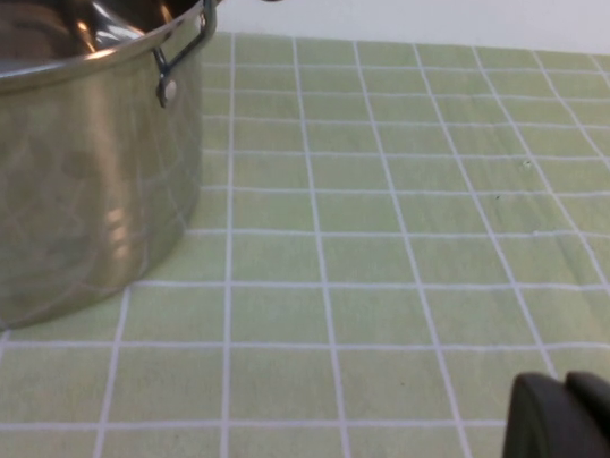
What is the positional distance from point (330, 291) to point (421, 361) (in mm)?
56

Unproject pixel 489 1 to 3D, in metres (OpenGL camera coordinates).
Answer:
(0.139, 0.172, -0.530)

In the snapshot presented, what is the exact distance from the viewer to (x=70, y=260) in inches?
11.50

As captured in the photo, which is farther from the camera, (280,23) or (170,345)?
(280,23)

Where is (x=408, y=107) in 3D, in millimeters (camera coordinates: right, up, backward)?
(71, 84, -477)

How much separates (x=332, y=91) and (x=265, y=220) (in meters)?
0.147

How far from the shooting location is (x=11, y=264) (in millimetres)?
277

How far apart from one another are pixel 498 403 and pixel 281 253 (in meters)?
0.127

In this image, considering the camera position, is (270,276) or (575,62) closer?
(270,276)

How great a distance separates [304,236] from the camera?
0.369 meters

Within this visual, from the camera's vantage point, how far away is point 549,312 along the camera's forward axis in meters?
0.348

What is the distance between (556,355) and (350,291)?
100 mm

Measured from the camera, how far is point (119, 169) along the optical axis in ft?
0.937

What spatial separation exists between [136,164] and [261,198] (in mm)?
106

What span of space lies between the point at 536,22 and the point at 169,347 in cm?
39.9

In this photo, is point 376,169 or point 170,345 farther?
point 376,169

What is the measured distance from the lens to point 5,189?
0.254 meters

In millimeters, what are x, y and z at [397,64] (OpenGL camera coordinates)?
(69, 123, -519)

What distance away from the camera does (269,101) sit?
46.5cm

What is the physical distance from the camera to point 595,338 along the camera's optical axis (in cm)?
33.8

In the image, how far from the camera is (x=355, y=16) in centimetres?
53.1
